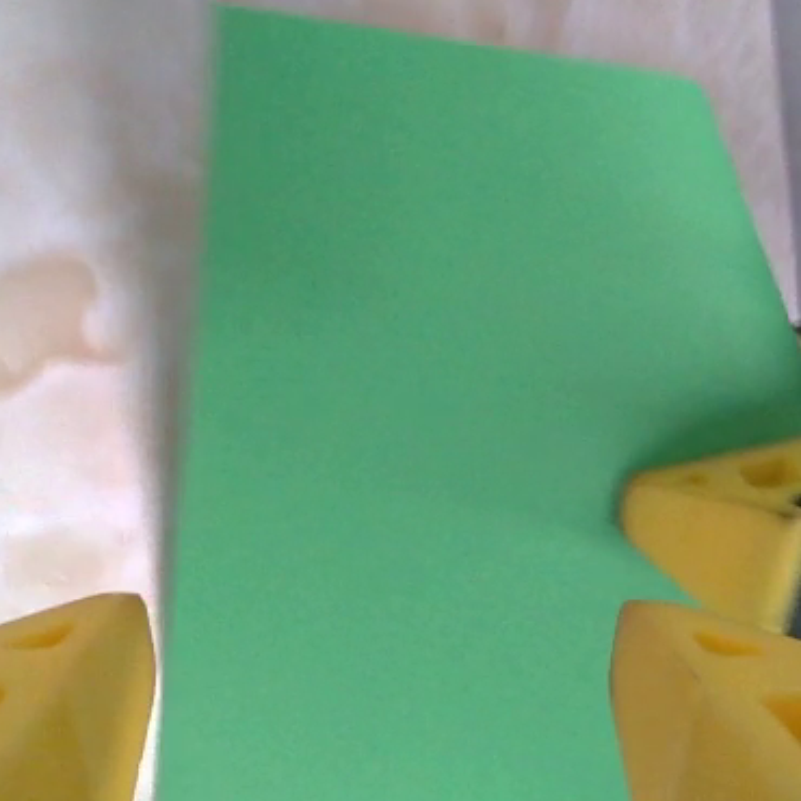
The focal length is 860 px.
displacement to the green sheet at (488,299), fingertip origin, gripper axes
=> right: 2.0cm; up: 0.4cm; forward: 8.3cm
